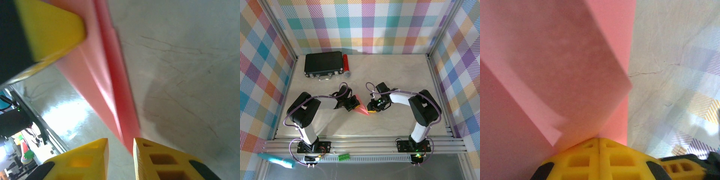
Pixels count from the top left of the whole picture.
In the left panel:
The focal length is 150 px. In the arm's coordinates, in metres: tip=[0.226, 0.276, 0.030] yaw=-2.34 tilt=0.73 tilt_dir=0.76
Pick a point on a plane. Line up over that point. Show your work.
Plane: at (112, 85)
Going straight down, the gripper lands at: (140, 128)
Gap right in the picture ~ -0.024 m
Gap up in the picture ~ 0.029 m
Picture right, in the arm's axes = (cos(yaw), sin(yaw)) = (cos(-2.34), sin(-2.34)) = (-0.696, -0.718)
Picture up, in the arm's axes = (-sin(yaw), cos(yaw)) = (0.718, -0.696)
Move = gap right * picture right + gap up * picture up = -0.024 * (-0.696, -0.718) + 0.029 * (0.718, -0.696) = (0.038, -0.003) m
New position = tip + move = (0.226, 0.276) + (0.038, -0.003) = (0.264, 0.273) m
Length of the move = sqrt(0.038**2 + (-0.003)**2) = 0.038 m
Lined up to begin with (within 0.02 m)? 0.038 >= 0.02, so no
